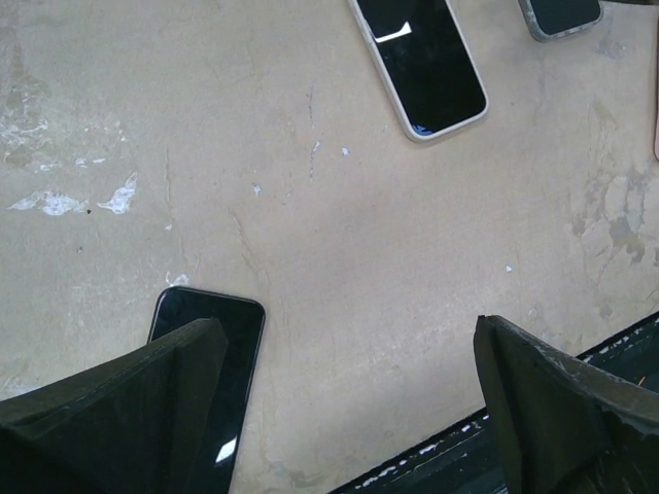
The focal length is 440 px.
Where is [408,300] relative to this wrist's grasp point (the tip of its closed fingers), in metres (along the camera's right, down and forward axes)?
(0.054, 0.015, 0.190)

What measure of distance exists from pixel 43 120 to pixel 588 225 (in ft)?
1.377

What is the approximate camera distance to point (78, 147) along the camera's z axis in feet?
0.983

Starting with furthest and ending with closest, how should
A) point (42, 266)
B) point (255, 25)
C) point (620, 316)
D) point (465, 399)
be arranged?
1. point (620, 316)
2. point (465, 399)
3. point (255, 25)
4. point (42, 266)

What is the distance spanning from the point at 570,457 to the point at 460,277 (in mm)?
275

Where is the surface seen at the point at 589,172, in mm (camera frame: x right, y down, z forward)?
(231, -66, 372)

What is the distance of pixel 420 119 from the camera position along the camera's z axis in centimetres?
33.0

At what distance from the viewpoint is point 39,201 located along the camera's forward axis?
0.968 feet

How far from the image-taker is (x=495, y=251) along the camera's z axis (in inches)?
13.88

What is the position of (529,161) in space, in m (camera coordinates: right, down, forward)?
(0.170, -0.073, 0.360)

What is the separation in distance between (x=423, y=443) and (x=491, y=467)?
63 millimetres

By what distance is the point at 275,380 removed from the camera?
1.045ft

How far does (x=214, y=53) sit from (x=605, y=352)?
1.313 ft

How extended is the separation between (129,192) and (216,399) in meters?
0.149

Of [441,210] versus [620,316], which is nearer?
[441,210]

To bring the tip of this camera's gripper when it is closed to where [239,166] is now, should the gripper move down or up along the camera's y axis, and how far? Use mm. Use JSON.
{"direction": "up", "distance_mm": 83}

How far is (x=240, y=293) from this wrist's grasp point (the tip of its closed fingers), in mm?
181

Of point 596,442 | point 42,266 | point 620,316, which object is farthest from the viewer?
point 620,316

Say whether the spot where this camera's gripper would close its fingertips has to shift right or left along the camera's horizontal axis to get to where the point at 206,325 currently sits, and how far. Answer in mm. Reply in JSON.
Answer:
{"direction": "left", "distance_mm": 44}

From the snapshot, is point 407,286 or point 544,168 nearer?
point 407,286

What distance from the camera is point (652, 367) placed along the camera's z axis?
0.376m

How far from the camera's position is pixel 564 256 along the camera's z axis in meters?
0.365

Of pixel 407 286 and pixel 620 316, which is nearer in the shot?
pixel 407 286

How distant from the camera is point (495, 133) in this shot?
0.355 meters

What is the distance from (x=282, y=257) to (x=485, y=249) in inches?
6.42

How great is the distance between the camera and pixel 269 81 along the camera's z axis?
32.2 cm

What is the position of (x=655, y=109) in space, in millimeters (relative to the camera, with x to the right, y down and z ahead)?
(308, -130, 387)
